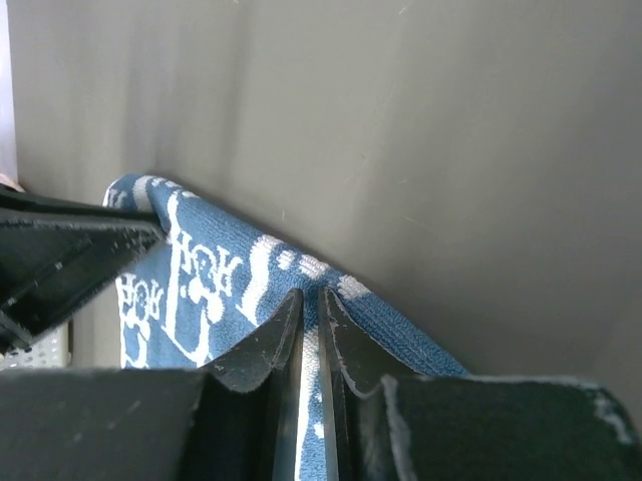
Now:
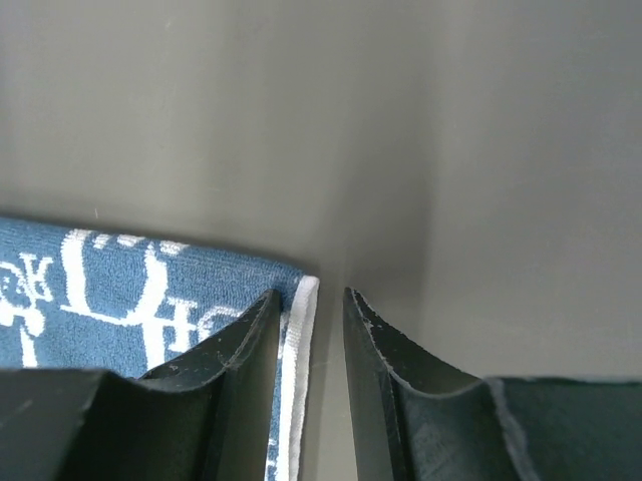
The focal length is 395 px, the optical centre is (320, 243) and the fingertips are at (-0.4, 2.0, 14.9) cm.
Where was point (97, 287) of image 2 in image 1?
[274, 301]
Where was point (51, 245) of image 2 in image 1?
[242, 248]
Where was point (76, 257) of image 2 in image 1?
[264, 269]
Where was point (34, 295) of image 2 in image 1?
[219, 285]
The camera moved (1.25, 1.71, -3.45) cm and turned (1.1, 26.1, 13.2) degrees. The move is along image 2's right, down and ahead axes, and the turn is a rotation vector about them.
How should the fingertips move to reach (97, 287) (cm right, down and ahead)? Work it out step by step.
Match in image 1: (274, 301)
Lens distortion: small
With the camera's turn undone = (274, 301) rotated by (-1.1, -26.1, -13.2) degrees = (87, 353)
Parallax in y = 353 - 287 = 66 px
Pixels from centre = 353 - 243 = 110 px
Depth = (focal length * move down - pixels from centre * move ahead) / parallax = (395 * 1.71 - 110 * (-3.45)) / 66 = (675.45 - (-379.5)) / 66 = 1054.95 / 66 = 16.0 cm
Right of the camera = (x - centre x) * depth / focal length = (97 - 320) * 16.0 / 395 = -9.0 cm
Down from the camera = (y - centre y) * depth / focal length = (287 - 243) * 16.0 / 395 = 1.8 cm
From the fingertips = (right, down, depth) - fingertips = (-9.0, 1.8, 16.0) - (-0.4, 2.0, 14.9) = (-8.6, -0.2, 1.1) cm
Between the fingers? no
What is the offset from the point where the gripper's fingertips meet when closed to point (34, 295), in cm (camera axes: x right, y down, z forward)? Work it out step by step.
Match in image 1: (219, 285)
Lens distortion: small
With the camera's turn undone = (219, 285) rotated by (-1.1, -26.1, -13.2) degrees = (3, 357)
Parallax in y = 357 - 295 = 62 px
Pixels from centre = 357 - 243 = 114 px
Depth = (focal length * move down - pixels from centre * move ahead) / parallax = (395 * 1.71 - 114 * (-3.45)) / 62 = (675.45 - (-393.3)) / 62 = 1068.75 / 62 = 17.2 cm
Right of the camera ≈ -12.7 cm
Down from the camera ≈ 2.3 cm
From the fingertips = (right, down, depth) - fingertips = (-12.7, 2.3, 17.2) - (-0.4, 2.0, 14.9) = (-12.3, 0.3, 2.3) cm
Between the fingers? no
